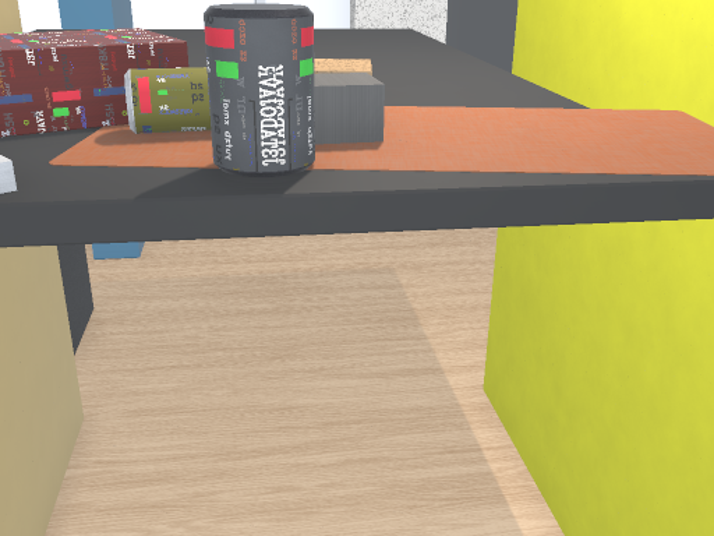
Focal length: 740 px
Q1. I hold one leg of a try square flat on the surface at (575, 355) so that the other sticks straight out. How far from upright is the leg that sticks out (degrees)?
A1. 90

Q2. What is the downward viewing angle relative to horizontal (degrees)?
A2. 23

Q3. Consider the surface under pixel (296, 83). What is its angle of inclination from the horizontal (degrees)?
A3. 90

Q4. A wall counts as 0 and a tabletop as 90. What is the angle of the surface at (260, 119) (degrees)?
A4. 0

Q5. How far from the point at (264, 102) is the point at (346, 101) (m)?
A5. 0.121

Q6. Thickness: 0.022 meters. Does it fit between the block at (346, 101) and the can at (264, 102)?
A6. Yes

